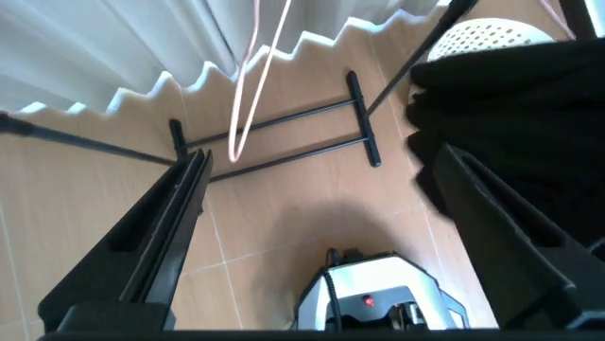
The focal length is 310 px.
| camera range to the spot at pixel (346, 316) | 3.2ft. |
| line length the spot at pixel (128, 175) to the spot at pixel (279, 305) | 2.7ft. |
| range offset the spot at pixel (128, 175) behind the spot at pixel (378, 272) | 0.9ft. |
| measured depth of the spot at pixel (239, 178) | 4.2ft. |
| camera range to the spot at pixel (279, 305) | 4.0ft. |
